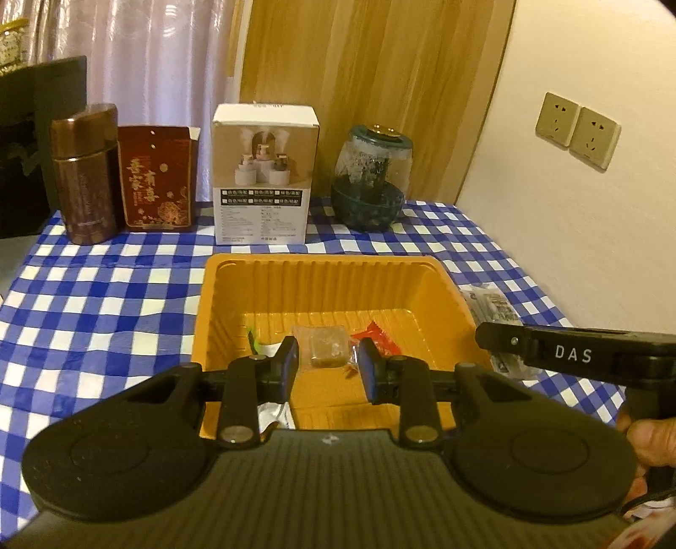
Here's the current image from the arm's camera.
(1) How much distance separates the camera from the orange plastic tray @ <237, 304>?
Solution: Approx. 0.334 metres
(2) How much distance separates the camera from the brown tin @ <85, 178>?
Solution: Approx. 0.321 metres
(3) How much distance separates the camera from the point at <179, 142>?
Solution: Approx. 0.357 metres
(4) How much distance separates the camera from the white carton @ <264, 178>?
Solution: Approx. 0.388 metres
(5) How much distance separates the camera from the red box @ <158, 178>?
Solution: Approx. 0.377 metres
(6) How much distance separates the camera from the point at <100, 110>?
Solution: Approx. 0.304 metres
